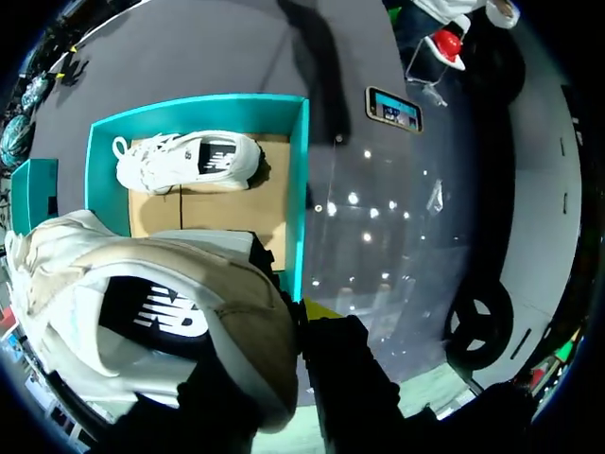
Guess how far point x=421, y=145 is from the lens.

around 1208 millimetres

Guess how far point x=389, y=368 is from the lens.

around 1669 millimetres

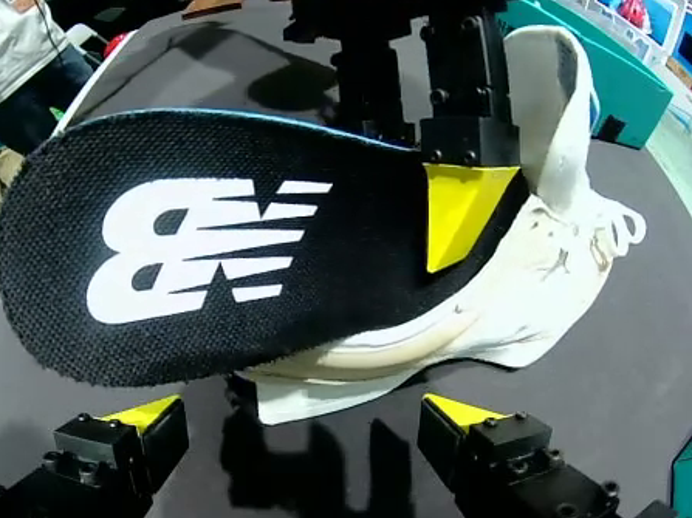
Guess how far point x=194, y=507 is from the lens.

around 126 millimetres

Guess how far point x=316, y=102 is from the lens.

around 308 millimetres

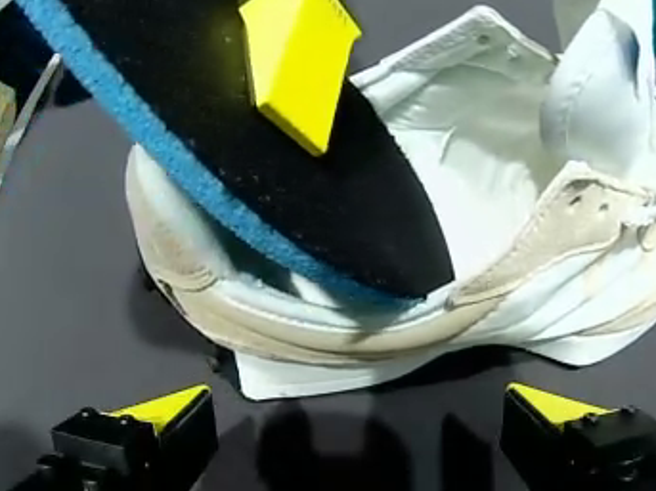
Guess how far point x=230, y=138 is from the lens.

around 64 millimetres

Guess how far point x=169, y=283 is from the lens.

around 103 millimetres

